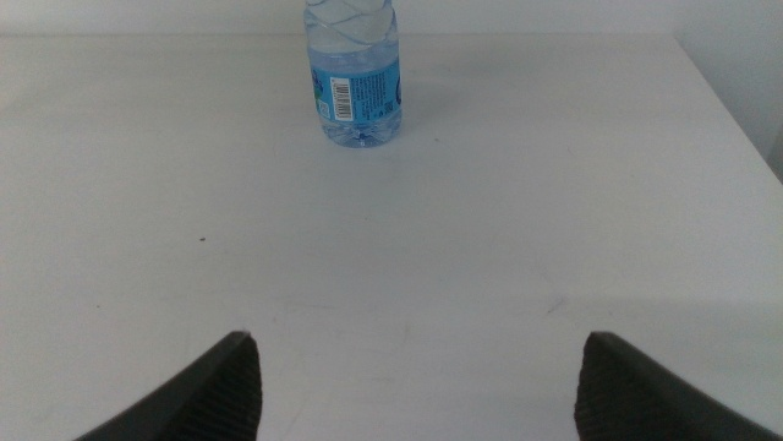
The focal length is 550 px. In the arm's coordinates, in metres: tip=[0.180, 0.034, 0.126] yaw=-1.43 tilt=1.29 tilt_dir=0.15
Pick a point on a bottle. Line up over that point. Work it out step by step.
Bottle: pixel (349, 25)
Where the gripper would land: below the picture
Error right in the picture ≈ -0.037 m
Error up in the picture ≈ 0.294 m
Picture right, in the arm's axes = (cos(yaw), sin(yaw)) = (cos(-1.43), sin(-1.43)) = (0.140, -0.990)
Picture up, in the arm's axes = (-sin(yaw), cos(yaw)) = (0.990, 0.140)
Move = error right × picture right + error up × picture up = -0.037 × (0.140, -0.990) + 0.294 × (0.990, 0.140) = (0.286, 0.078) m
Target = tip + move = (0.180, 0.034) + (0.286, 0.078) = (0.466, 0.112) m
Length of the move = √(0.286² + 0.078²) = 0.296 m
Lined up before the move (within 0.02 m)? 0.296 ≥ 0.02, so no
